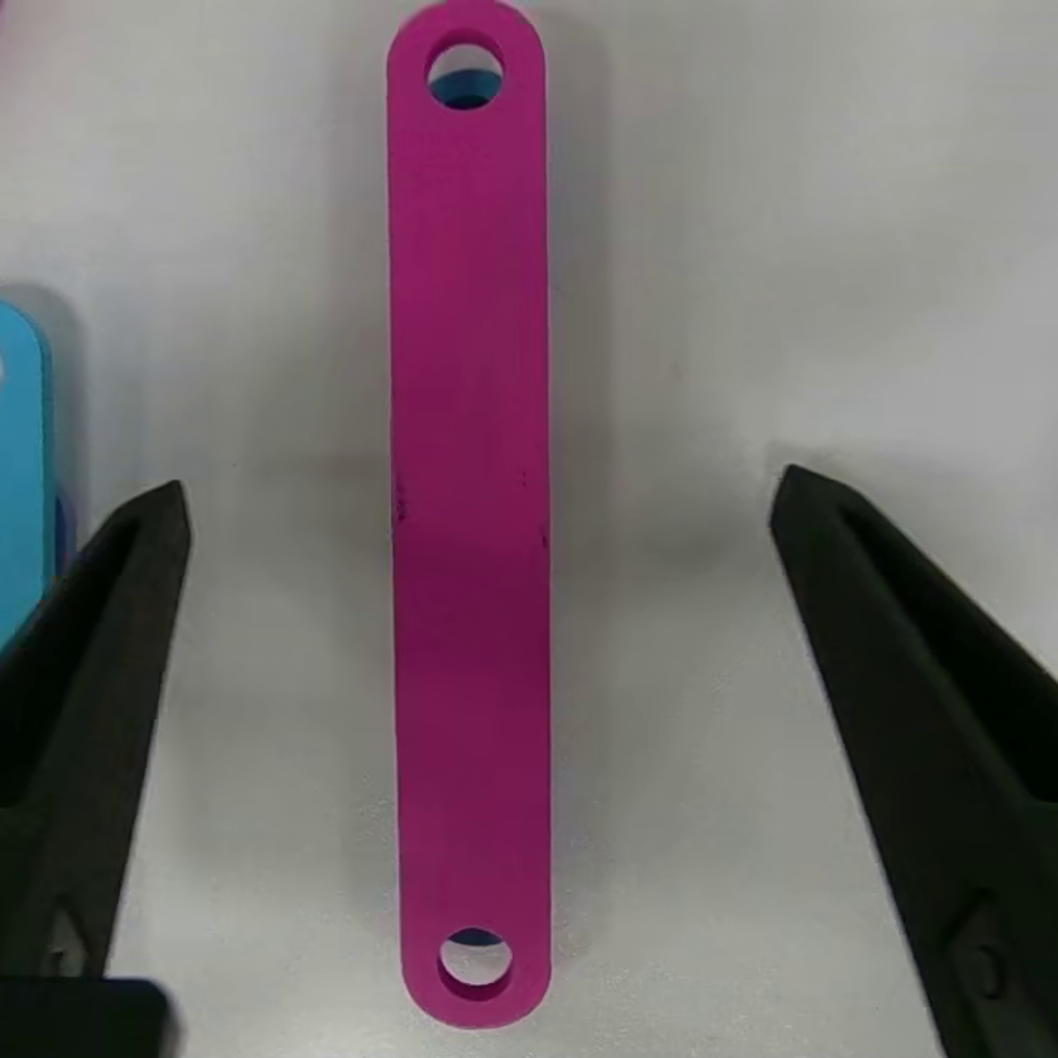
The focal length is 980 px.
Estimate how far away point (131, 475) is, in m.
0.14
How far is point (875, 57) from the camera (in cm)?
12.6
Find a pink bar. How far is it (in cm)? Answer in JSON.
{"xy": [472, 748], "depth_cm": 12.4}
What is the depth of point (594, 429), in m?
0.13
